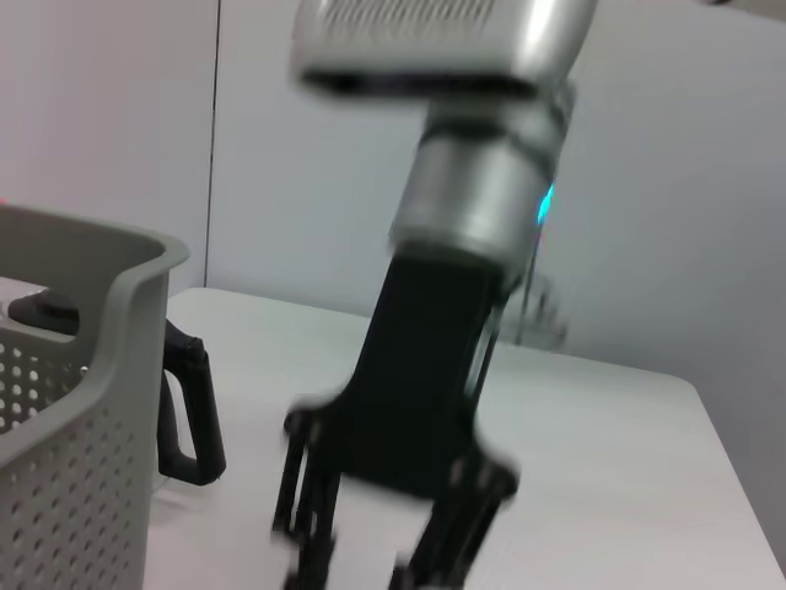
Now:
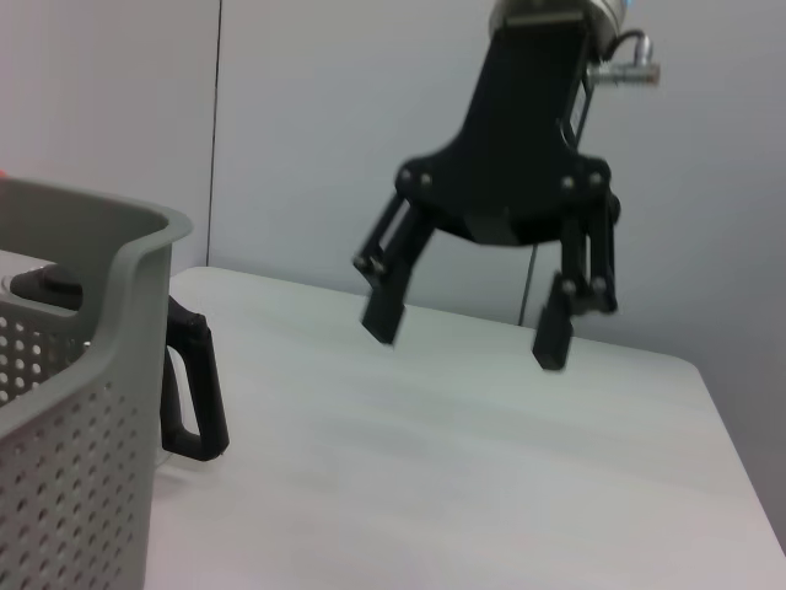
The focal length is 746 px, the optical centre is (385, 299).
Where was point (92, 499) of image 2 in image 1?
[88, 528]
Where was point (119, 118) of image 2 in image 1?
[118, 142]
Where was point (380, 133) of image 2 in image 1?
[376, 155]
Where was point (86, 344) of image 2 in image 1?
[83, 369]
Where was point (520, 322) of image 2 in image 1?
[514, 341]
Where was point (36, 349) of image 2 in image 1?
[33, 375]
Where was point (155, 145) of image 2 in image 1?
[153, 168]
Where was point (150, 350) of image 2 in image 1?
[146, 377]
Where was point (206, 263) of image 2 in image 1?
[204, 283]
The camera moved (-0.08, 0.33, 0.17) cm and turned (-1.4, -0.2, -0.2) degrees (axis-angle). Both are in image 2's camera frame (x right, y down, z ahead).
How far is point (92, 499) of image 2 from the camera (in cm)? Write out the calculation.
Match in image 1: (88, 528)
Lens distortion: small
Without the rotation = (88, 528) rotated by (1.4, 0.2, 0.2) degrees = (92, 507)
Parallax in y = 507 − 499 = 8 px, too small to triangulate
Estimated depth ≈ 28.7 cm
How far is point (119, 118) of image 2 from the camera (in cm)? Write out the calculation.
Match in image 1: (118, 142)
Lens distortion: small
Without the rotation = (118, 142) rotated by (1.4, 0.2, 0.2) degrees = (120, 122)
Parallax in y = 122 − 118 = 4 px, too small to triangulate
Estimated depth ≈ 70.5 cm
